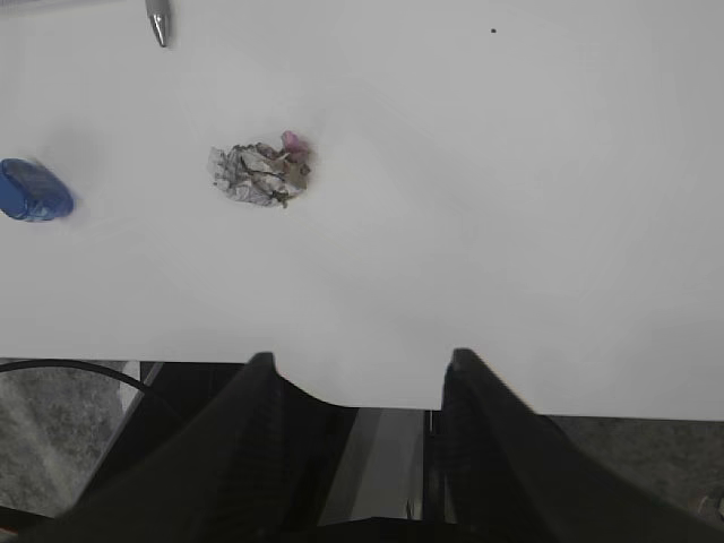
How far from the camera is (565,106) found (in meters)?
0.291

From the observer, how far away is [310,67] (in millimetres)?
307

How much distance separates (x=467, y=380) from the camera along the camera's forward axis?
0.329 ft

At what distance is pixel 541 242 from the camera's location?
0.984ft

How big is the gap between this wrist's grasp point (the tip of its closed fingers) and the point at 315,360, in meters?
0.211

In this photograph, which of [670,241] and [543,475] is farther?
[670,241]

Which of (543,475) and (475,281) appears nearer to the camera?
(543,475)

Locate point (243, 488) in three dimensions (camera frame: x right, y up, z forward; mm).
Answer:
(-19, -37, 87)

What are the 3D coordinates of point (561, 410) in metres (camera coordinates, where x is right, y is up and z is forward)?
(0.109, -0.088, 0.308)

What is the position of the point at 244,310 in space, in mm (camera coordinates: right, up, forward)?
(-71, -36, 329)

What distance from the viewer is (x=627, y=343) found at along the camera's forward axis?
0.982 feet

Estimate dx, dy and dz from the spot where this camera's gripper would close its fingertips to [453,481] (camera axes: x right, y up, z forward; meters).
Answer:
(0.019, -0.020, -0.012)

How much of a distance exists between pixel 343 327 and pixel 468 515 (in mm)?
225

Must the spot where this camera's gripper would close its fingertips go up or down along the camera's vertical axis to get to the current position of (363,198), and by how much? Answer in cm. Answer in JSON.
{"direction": "up", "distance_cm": 5.5}

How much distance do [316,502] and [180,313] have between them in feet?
1.384

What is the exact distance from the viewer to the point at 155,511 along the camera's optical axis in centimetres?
6.5

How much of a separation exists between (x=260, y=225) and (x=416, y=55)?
12.8cm

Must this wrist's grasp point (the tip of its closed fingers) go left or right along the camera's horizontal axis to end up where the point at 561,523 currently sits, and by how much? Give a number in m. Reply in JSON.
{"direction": "right", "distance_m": 0.023}

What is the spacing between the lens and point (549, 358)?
1.005 ft

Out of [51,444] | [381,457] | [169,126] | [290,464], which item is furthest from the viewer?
[51,444]

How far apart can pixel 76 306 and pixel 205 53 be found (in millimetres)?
172

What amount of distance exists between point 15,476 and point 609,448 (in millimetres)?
1225

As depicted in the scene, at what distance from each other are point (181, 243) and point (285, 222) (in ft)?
0.213

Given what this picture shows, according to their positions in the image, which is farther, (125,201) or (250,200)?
(125,201)

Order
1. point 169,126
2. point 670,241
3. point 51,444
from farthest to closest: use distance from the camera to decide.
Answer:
1. point 51,444
2. point 169,126
3. point 670,241

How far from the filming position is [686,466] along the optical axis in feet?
3.293

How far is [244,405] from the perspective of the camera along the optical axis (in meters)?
0.092
